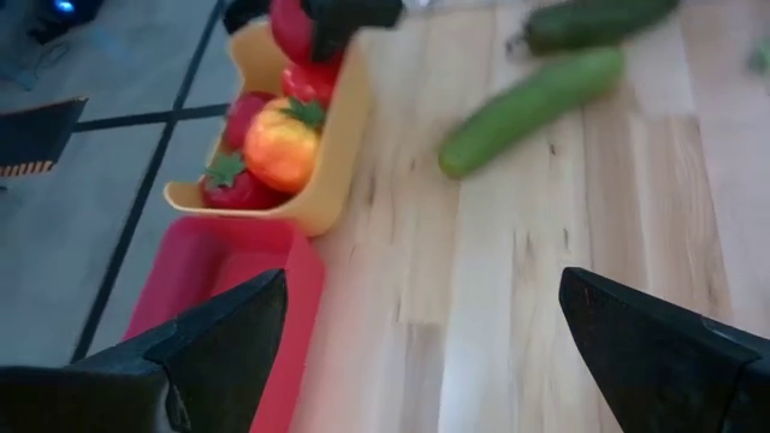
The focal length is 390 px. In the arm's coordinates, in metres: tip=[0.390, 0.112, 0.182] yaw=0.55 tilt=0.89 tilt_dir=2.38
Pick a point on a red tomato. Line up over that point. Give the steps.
Red tomato: at (306, 85)
Where the gripper would land: (488, 374)
Error right in the image ≈ -0.124 m
Error up in the image ≈ 0.237 m
Image right, in the arm's axes = (cos(yaw), sin(yaw)) = (cos(0.55), sin(0.55)) = (0.853, 0.523)
Image up, in the arm's axes = (-sin(yaw), cos(yaw)) = (-0.523, 0.853)
Move = error right · image right + error up · image up = -0.124 · (0.853, 0.523) + 0.237 · (-0.523, 0.853) = (-0.230, 0.137) m
Target = tip + move = (0.390, 0.112) + (-0.230, 0.137) = (0.160, 0.249) m
Length of the move = √((-0.230)² + 0.137²) = 0.268 m
Lined up before the move (within 0.02 m)? 0.268 ≥ 0.02, so no
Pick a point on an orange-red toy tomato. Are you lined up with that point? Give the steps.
Orange-red toy tomato: at (282, 136)
Where the gripper would land: (488, 374)
Error right in the image ≈ -0.122 m
Error up in the image ≈ 0.158 m
Image right, in the arm's axes = (cos(yaw), sin(yaw)) = (cos(0.55), sin(0.55)) = (0.853, 0.523)
Image up, in the arm's axes = (-sin(yaw), cos(yaw)) = (-0.523, 0.853)
Move = error right · image right + error up · image up = -0.122 · (0.853, 0.523) + 0.158 · (-0.523, 0.853) = (-0.187, 0.071) m
Target = tip + move = (0.390, 0.112) + (-0.187, 0.071) = (0.203, 0.183) m
Length of the move = √((-0.187)² + 0.071²) = 0.200 m
Lined up (within 0.02 m)? 0.200 ≥ 0.02, so no
